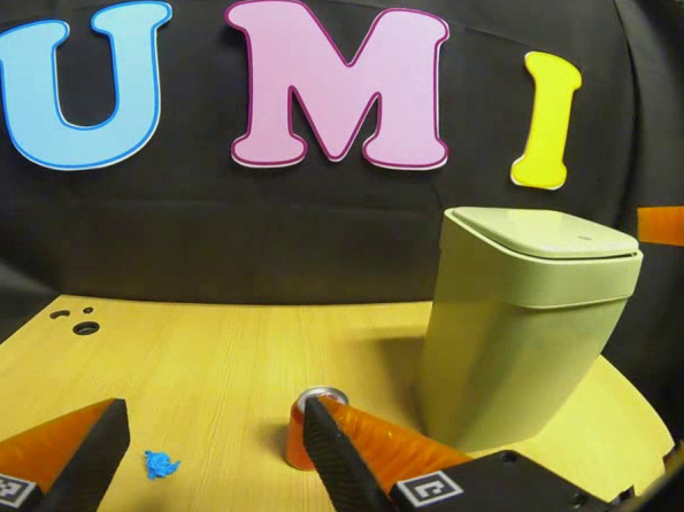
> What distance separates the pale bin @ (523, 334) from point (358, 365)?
~12.6 inches
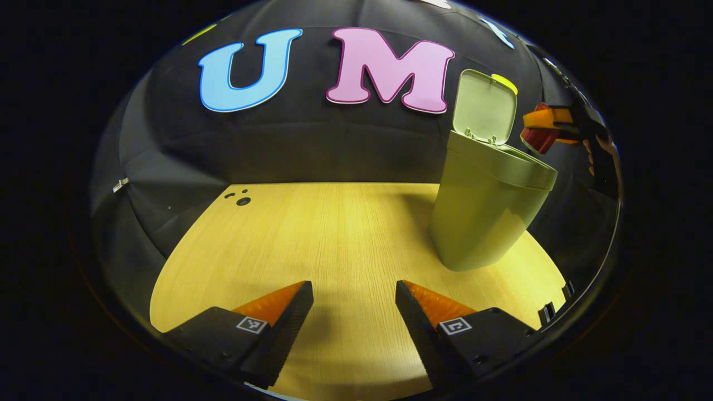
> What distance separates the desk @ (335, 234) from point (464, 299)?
~13.4 inches
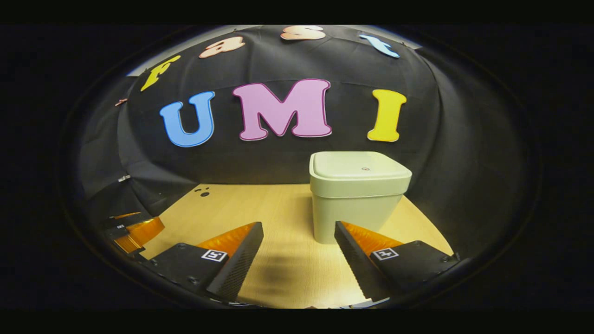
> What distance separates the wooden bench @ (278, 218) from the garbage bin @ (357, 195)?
~14.8 inches
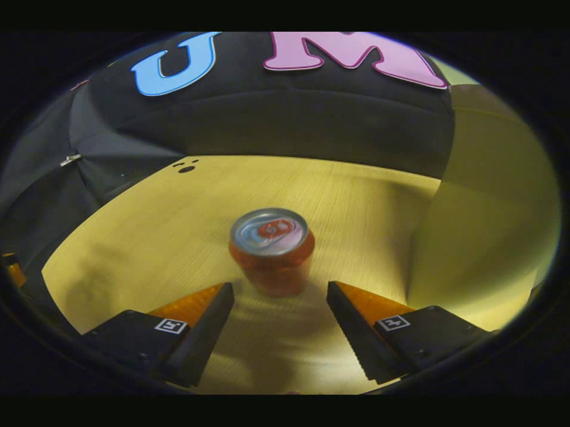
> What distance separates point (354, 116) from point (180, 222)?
~18.4 inches
